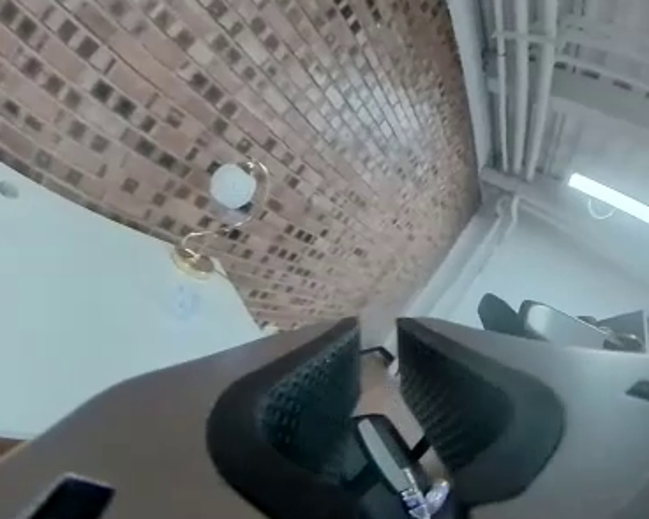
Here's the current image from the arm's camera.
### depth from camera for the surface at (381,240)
Estimated at 1.9 m.

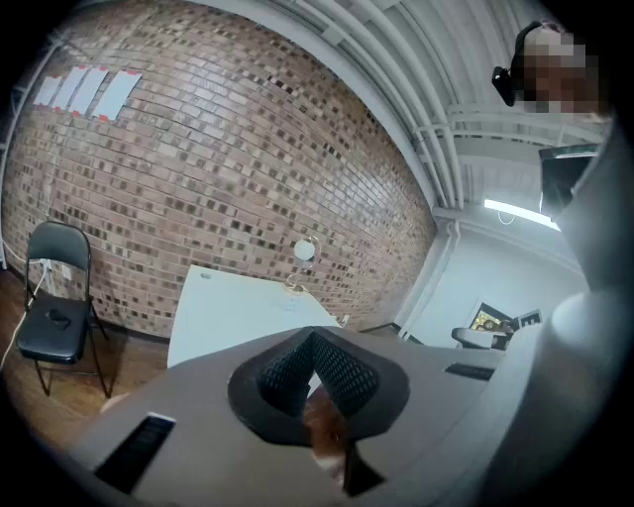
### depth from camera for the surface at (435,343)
Estimated at 2.2 m.

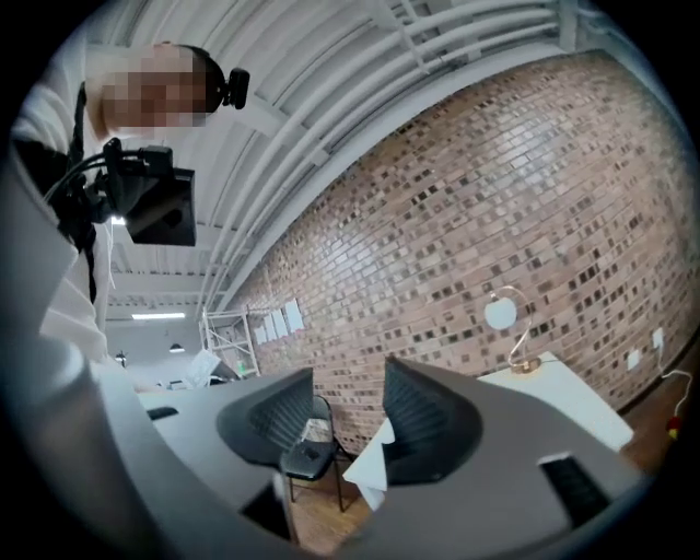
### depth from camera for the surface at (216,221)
Estimated at 1.8 m.

